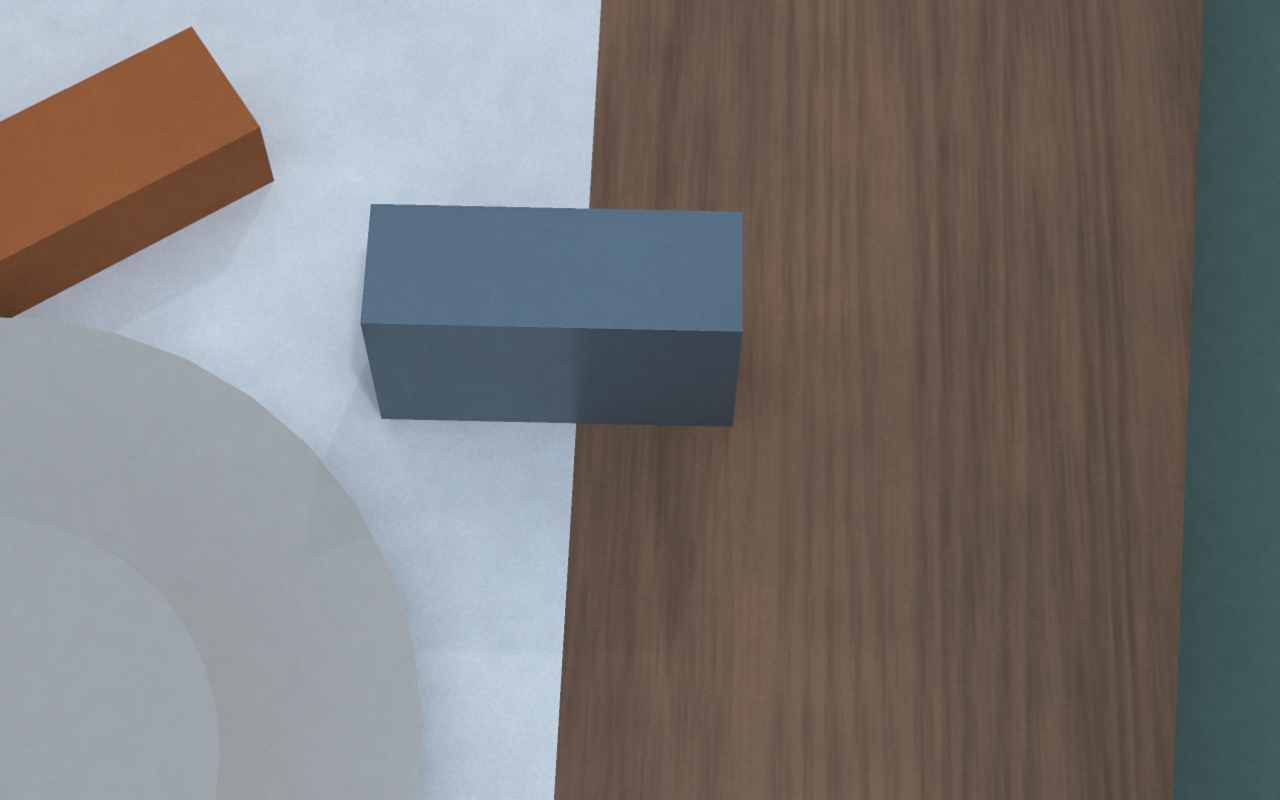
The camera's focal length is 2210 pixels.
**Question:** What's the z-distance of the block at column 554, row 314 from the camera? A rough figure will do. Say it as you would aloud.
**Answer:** fifty-one centimetres

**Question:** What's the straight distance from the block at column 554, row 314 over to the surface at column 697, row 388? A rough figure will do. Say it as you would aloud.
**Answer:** four centimetres

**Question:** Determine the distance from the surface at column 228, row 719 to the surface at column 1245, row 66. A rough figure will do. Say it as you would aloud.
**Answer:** twenty-nine centimetres

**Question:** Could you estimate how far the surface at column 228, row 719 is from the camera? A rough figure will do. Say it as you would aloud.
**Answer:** fifty-one centimetres

